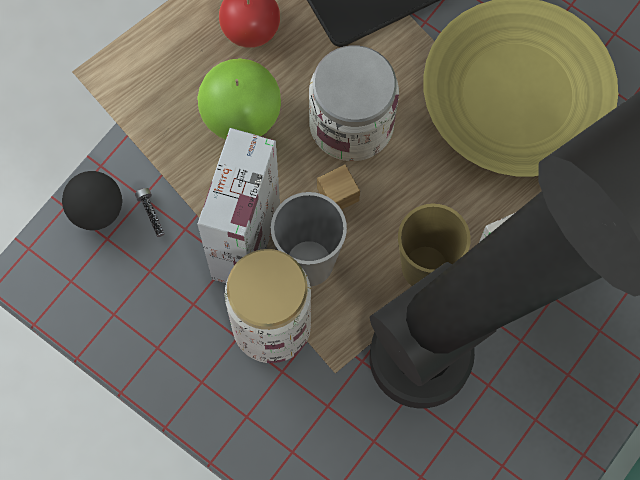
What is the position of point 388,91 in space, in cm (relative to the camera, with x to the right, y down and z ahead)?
(6.3, -13.7, 121.6)

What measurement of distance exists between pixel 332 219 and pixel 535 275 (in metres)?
0.500

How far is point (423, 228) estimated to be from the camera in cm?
123.0

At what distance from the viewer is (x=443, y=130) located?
128.5 centimetres

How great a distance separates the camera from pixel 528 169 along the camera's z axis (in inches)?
50.24

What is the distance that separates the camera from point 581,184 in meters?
0.547

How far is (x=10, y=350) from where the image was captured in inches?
79.54

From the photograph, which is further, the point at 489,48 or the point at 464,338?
the point at 489,48

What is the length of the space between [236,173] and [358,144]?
7.02 inches

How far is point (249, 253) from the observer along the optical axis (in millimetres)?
1128

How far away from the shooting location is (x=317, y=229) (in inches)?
48.86

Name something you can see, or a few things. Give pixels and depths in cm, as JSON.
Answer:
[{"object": "block", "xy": [339, 187], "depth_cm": 125.9}]

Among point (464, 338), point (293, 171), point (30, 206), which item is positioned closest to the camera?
point (464, 338)

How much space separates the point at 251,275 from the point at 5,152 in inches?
43.57

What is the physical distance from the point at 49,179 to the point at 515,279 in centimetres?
146.9

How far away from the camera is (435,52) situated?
1.311 meters

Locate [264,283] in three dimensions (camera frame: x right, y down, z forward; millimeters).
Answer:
(-47, 37, 1118)

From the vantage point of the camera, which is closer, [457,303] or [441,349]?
[457,303]
